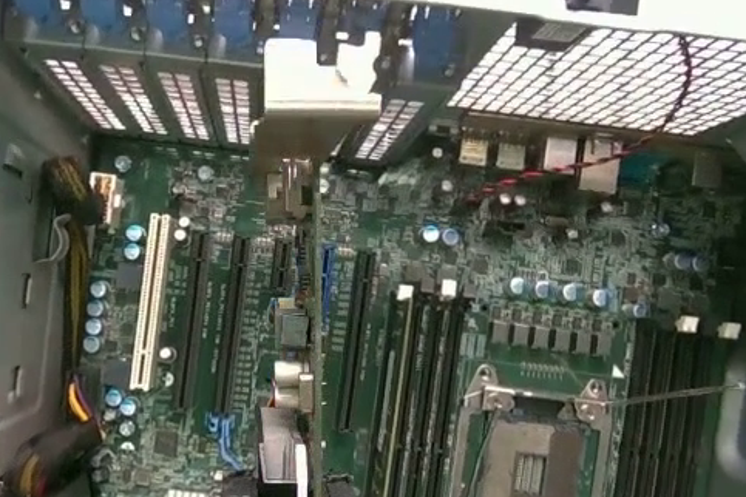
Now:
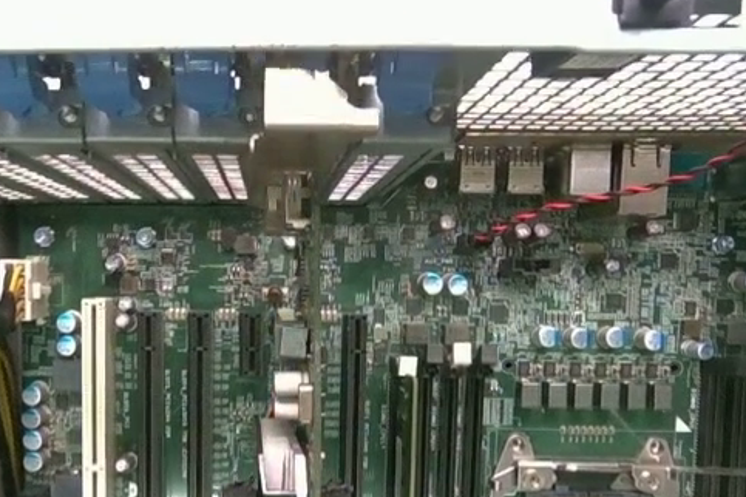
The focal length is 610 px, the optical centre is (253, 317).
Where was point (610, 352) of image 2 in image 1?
[566, 306]
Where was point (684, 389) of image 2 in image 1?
[622, 343]
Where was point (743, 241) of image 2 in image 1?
[677, 230]
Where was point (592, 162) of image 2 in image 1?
[562, 147]
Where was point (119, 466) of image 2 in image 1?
[163, 354]
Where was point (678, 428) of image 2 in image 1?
[614, 374]
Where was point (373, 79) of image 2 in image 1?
[409, 41]
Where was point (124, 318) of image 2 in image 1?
[182, 233]
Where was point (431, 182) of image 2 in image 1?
[438, 153]
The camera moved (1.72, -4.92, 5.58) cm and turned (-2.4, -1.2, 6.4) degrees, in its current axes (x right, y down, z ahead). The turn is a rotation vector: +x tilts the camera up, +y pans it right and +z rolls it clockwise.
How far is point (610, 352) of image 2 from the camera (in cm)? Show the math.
Match in image 1: (566, 306)
Lens distortion: small
Without the rotation = (566, 306) rotated by (2.4, 1.2, -6.4) degrees = (579, 244)
Parallax in y = 244 - 352 = -108 px
Pixels from centre = 244 - 317 = -73 px
Depth = (focal length * move down - pixels from centre * move ahead) / parallax = (610 * (-4.92) - (-73) * 5.58) / (-108) = (-3001.2 - (-407.34)) / (-108) = -2593.86 / (-108) = 24.0 cm
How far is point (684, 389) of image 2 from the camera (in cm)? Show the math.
Match in image 1: (622, 343)
Lens distortion: small
Without the rotation = (622, 343) rotated by (2.4, 1.2, -6.4) degrees = (639, 275)
Parallax in y = 275 - 389 = -114 px
Pixels from centre = 275 - 317 = -42 px
Depth = (focal length * move down - pixels from centre * move ahead) / parallax = (610 * (-4.92) - (-42) * 5.58) / (-114) = (-3001.2 - (-234.36)) / (-114) = -2766.84 / (-114) = 24.3 cm
